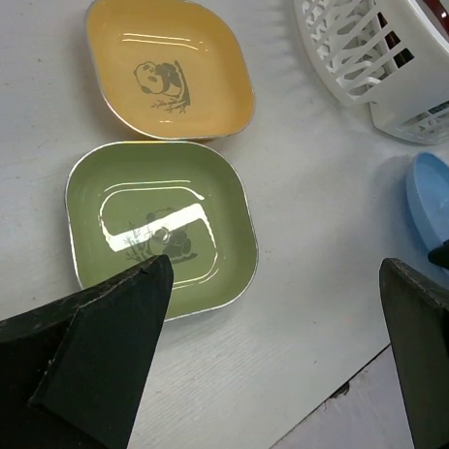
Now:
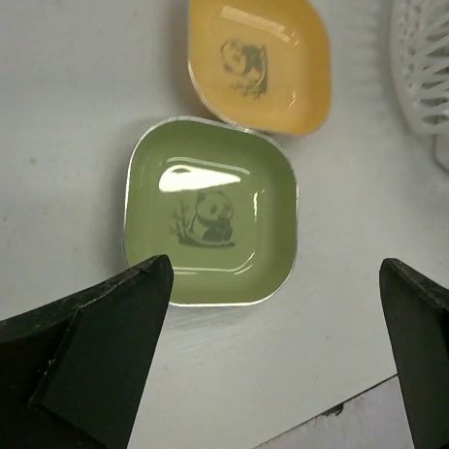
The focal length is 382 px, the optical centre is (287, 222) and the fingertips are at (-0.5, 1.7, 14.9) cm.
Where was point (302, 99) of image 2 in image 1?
[226, 101]
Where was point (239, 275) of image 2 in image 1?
[208, 282]
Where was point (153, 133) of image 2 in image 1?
[82, 165]
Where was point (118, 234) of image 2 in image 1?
[72, 272]
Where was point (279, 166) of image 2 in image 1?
[220, 169]
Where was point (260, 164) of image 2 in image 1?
[200, 171]
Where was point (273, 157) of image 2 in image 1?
[212, 162]
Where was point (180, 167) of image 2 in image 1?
[121, 192]
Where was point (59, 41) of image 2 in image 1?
out of view
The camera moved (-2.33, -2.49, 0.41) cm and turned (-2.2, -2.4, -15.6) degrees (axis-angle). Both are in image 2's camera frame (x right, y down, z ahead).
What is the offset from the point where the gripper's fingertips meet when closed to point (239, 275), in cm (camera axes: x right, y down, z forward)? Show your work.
Match in image 1: (208, 282)
Lens distortion: small
Corrected for the turn = (208, 282) rotated by (2.2, 2.4, 15.6) degrees = (214, 246)
Shift in y = 246 - 275 = -29 px
Pixels from centre = 246 - 222 = 24 px
Depth = (focal length · move down - pixels from centre · move ahead) / shift = (382 · (-2.49) - 24 · 0.41) / (-29) = (-951.18 - 9.84) / (-29) = -961.02 / (-29) = 33.1 cm
Right of the camera = (x - centre x) · depth / focal length = (239 - 287) · 33.1 / 382 = -4.2 cm
Down from the camera = (y - centre y) · depth / focal length = (275 - 222) · 33.1 / 382 = 4.6 cm
Offset = (right, down, depth) - fingertips = (-4.2, 4.6, 33.1) - (-0.5, 1.7, 14.9) = (-3.7, 2.9, 18.2) cm
If I closed now, would that point be between the fingertips? no
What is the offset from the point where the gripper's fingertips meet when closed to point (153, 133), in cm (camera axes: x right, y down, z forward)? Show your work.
Match in image 1: (82, 165)
Lens distortion: small
Corrected for the turn = (82, 165) rotated by (2.2, 2.4, 15.6) degrees = (125, 101)
Shift in y = 101 - 133 = -32 px
Pixels from centre = 101 - 222 = -121 px
Depth = (focal length · move down - pixels from centre · move ahead) / shift = (382 · (-2.49) - (-121) · 0.41) / (-32) = (-951.18 - (-49.61)) / (-32) = -901.57 / (-32) = 28.2 cm
Right of the camera = (x - centre x) · depth / focal length = (153 - 287) · 28.2 / 382 = -9.9 cm
Down from the camera = (y - centre y) · depth / focal length = (133 - 222) · 28.2 / 382 = -6.6 cm
Offset = (right, down, depth) - fingertips = (-9.9, -6.6, 28.2) - (-0.5, 1.7, 14.9) = (-9.4, -8.3, 13.3) cm
If I closed now, would that point be between the fingertips? no
